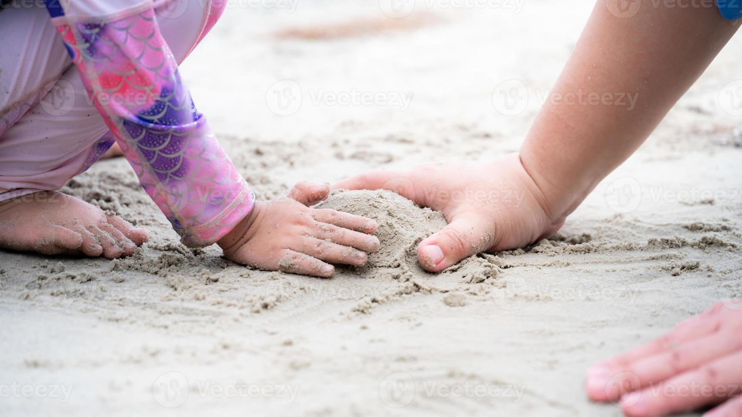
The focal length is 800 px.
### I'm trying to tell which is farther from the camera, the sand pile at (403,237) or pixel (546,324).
sand pile at (403,237)

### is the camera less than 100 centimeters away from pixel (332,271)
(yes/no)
Yes

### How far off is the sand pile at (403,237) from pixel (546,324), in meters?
0.116

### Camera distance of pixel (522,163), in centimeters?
54.6

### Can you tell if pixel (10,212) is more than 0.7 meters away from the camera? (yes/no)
No

